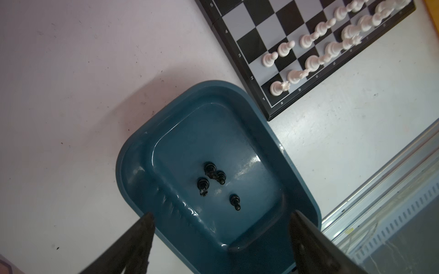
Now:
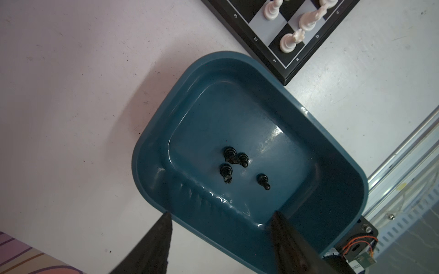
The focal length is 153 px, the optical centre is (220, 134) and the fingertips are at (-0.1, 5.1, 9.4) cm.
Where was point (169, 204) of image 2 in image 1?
[141, 206]
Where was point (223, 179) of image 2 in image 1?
[199, 192]
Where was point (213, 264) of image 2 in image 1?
out of view
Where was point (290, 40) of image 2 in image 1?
[278, 87]
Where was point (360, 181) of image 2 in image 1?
[316, 219]
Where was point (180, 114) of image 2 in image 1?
[173, 122]
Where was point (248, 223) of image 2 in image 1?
[213, 241]
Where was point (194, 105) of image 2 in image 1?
[188, 117]
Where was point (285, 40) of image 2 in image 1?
[275, 86]
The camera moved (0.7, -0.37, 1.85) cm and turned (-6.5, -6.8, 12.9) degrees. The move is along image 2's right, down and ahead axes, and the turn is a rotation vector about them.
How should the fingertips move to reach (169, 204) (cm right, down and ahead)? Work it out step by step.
Match in image 1: (141, 206)
Lens distortion: small, but non-square pixels can throw off triangulation
Estimated depth: about 16.4 cm
Right of the camera: about -5.4 cm
Down from the camera: about 7.0 cm
Offset = (right, down, depth) - fingertips = (-5.4, 7.0, 16.4) - (-0.1, 5.1, 9.4) = (-5.3, 1.9, 7.0) cm
Between the fingers? no
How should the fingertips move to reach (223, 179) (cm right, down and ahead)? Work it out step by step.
Match in image 1: (199, 192)
Lens distortion: small
With the camera's turn undone = (199, 192) rotated by (6.5, 6.8, -12.9) degrees = (229, 174)
Disparity in x = 229 - 223 = 6 px, too small to triangulate
Estimated depth: about 19.9 cm
Right of the camera: about 0.4 cm
Down from the camera: about 5.5 cm
Offset = (right, down, depth) - fingertips = (0.4, 5.5, 19.9) - (-0.1, 5.1, 9.4) = (0.5, 0.4, 10.5) cm
Between the fingers? no
